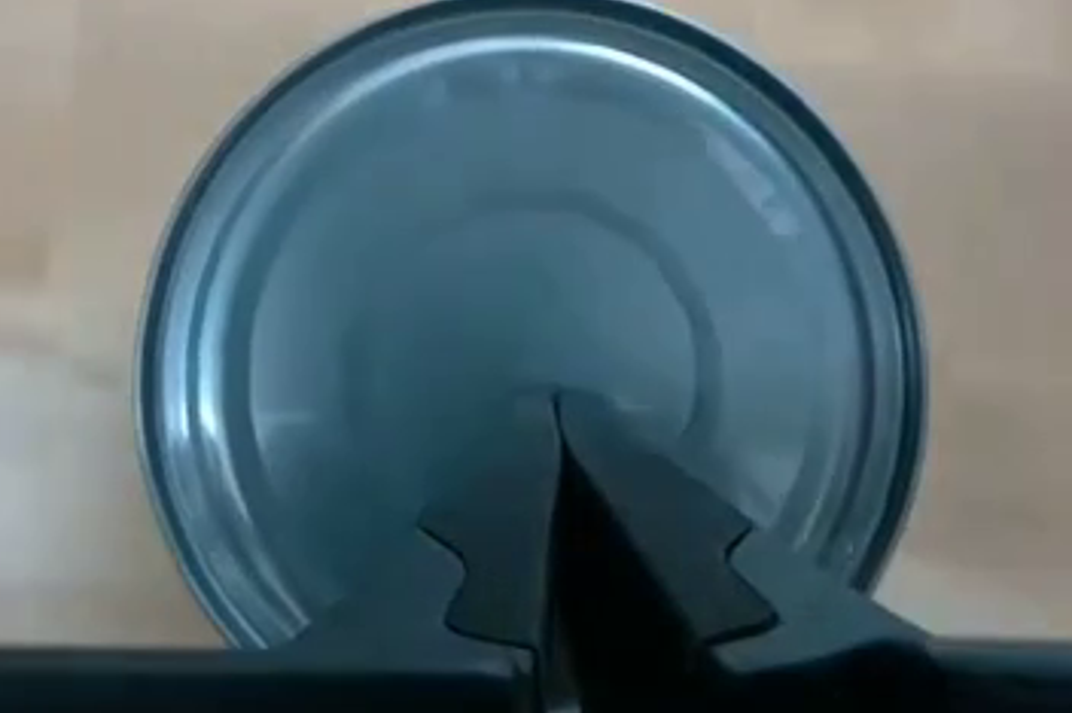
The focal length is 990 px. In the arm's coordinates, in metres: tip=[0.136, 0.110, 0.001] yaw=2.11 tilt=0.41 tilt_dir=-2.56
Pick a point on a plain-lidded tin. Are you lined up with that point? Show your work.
Plain-lidded tin: at (528, 205)
Spot straight below the gripper: (551, 436)
Error right in the picture ≈ -0.003 m
Error up in the picture ≈ 0.030 m
Picture right, in the arm's axes = (cos(yaw), sin(yaw)) = (cos(2.11), sin(2.11)) = (-0.513, 0.858)
Picture up, in the arm's axes = (-sin(yaw), cos(yaw)) = (-0.858, -0.513)
Move = error right * picture right + error up * picture up = -0.003 * (-0.513, 0.858) + 0.030 * (-0.858, -0.513) = (-0.024, -0.018) m
New position = tip + move = (0.136, 0.110) + (-0.024, -0.018) = (0.112, 0.092) m
Length of the move = sqrt((-0.024)^2 + (-0.018)^2) = 0.030 m
Lined up (within 0.02 m)? 0.030 >= 0.02, so no
